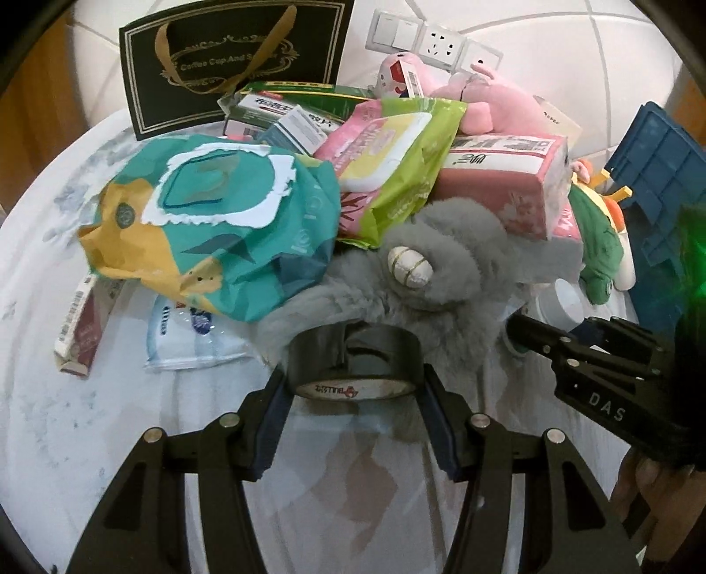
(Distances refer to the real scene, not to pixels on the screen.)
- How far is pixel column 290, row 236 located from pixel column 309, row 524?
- 148 mm
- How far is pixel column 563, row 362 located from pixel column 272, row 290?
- 145 mm
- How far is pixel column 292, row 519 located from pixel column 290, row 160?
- 191 mm
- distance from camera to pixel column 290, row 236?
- 122 mm
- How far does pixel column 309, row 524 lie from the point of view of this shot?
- 104 mm
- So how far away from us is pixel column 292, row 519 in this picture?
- 104 mm
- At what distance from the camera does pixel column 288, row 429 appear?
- 129 mm
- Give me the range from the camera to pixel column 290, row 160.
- 131 mm
